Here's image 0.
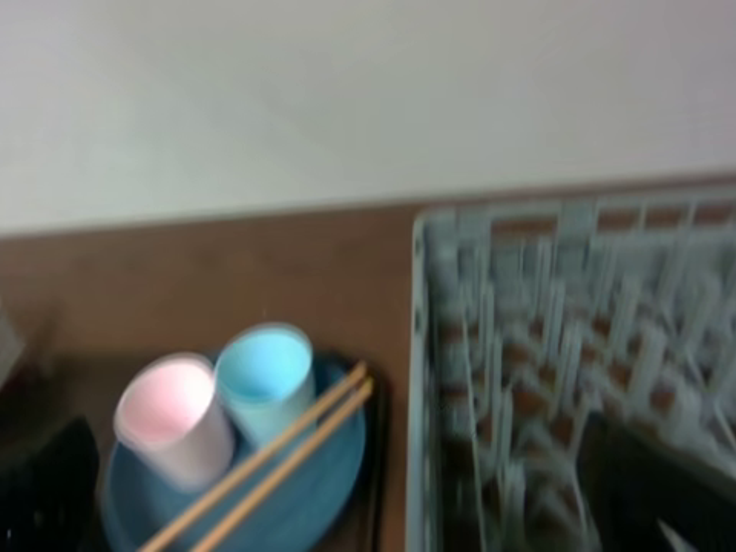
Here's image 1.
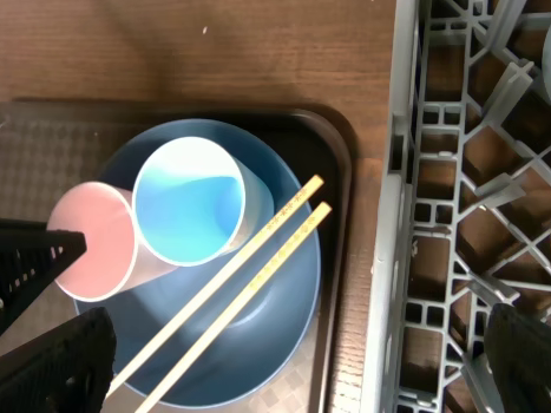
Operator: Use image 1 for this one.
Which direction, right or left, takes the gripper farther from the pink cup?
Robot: right
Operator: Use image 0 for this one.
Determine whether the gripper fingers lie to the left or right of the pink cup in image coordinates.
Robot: right
